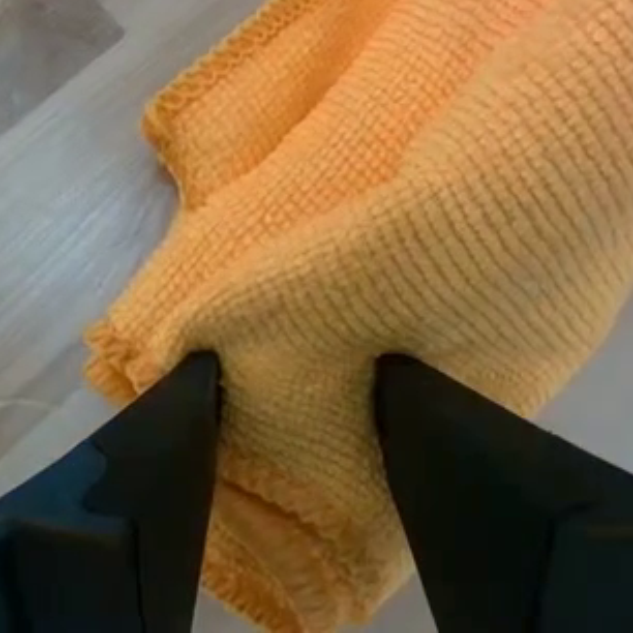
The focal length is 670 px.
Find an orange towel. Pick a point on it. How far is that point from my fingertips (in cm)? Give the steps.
Where the fingertips would meet: at (291, 384), depth ≈ 11.0 cm
Orange towel: at (445, 139), depth ≈ 9.3 cm
Forward = object depth - fingertip depth = 9.3 - 11.0 = -1.7 cm
Right of the fingertips ≈ 2.0 cm
Down from the fingertips ≈ -3.7 cm
Straight-line distance = sqrt(forward^2 + right^2 + down^2) = sqrt((-1.7)^2 + 2.0^2 + (-3.7)^2) = 4.5 cm
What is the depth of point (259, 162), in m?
0.108
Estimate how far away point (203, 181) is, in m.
0.107
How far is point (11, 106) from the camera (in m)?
0.112
